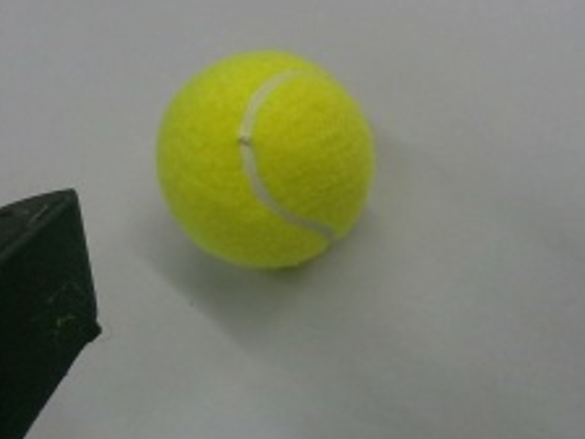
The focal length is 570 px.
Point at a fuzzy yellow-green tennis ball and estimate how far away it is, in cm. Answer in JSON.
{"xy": [265, 147], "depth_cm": 14.7}
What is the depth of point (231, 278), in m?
0.193
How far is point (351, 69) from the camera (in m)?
0.251
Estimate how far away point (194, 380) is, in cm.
17.3
